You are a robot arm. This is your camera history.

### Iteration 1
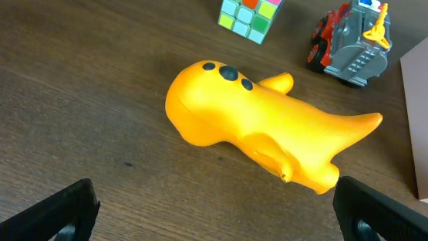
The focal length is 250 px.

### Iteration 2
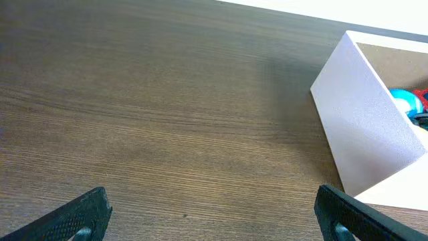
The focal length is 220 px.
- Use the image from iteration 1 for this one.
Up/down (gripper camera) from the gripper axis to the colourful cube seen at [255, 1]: up
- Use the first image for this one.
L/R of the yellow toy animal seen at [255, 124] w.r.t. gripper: right
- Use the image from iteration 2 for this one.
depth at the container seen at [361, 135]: 22.9 cm
